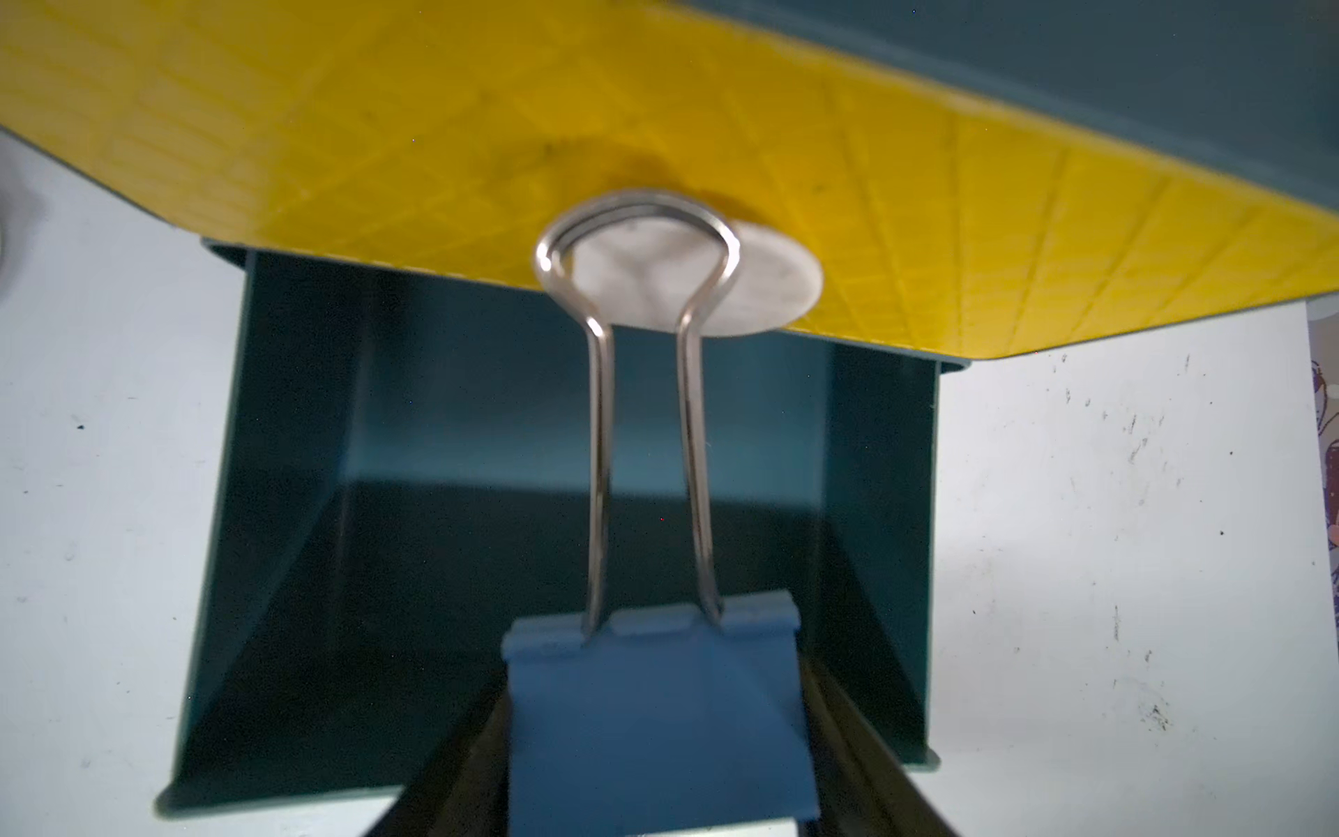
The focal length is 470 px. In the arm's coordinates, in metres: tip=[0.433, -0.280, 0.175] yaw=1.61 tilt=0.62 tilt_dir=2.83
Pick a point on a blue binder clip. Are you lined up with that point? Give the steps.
Blue binder clip: pixel (653, 732)
Going straight down, the gripper lands at: (661, 674)
Gap right in the picture ~ -0.007 m
Gap up in the picture ~ 0.000 m
Picture right, in the arm's axes = (cos(yaw), sin(yaw)) = (cos(1.61), sin(1.61)) = (-0.039, 0.999)
Picture up, in the arm's axes = (-sin(yaw), cos(yaw)) = (-0.999, -0.039)
Move = gap right * picture right + gap up * picture up = -0.007 * (-0.039, 0.999) + 0.000 * (-0.999, -0.039) = (0.000, -0.007) m
New position = tip + move = (0.433, -0.280) + (0.000, -0.007) = (0.433, -0.287) m
Distance to move = sqrt(0.000**2 + (-0.007)**2) = 0.007 m
Lined up (within 0.02 m)? 0.007 < 0.02, so yes
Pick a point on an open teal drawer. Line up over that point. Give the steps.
Open teal drawer: pixel (290, 508)
Going straight down, the gripper lands at: (661, 674)
Gap right in the picture ~ -0.092 m
Gap up in the picture ~ 0.029 m
Picture right, in the arm's axes = (cos(yaw), sin(yaw)) = (cos(1.61), sin(1.61)) = (-0.039, 0.999)
Picture up, in the arm's axes = (-sin(yaw), cos(yaw)) = (-0.999, -0.039)
Move = gap right * picture right + gap up * picture up = -0.092 * (-0.039, 0.999) + 0.029 * (-0.999, -0.039) = (-0.025, -0.093) m
New position = tip + move = (0.433, -0.280) + (-0.025, -0.093) = (0.408, -0.373) m
Distance to move = sqrt((-0.025)**2 + (-0.093)**2) = 0.096 m
Lined up before the move (within 0.02 m)? 0.096 >= 0.02, so no
